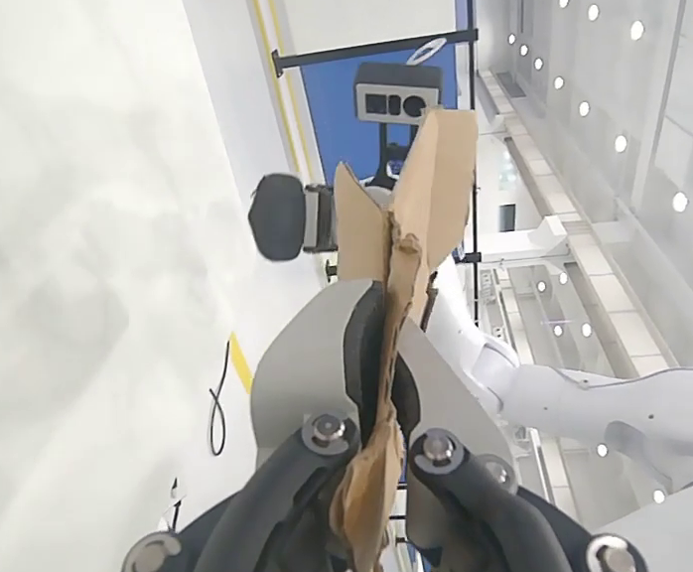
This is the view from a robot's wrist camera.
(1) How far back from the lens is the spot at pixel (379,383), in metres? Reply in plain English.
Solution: Roughly 0.12 m.
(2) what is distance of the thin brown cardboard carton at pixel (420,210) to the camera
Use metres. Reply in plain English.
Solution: It's 0.14 m away.
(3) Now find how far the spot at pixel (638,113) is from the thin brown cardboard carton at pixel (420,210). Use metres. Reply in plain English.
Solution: 6.92 m or so.
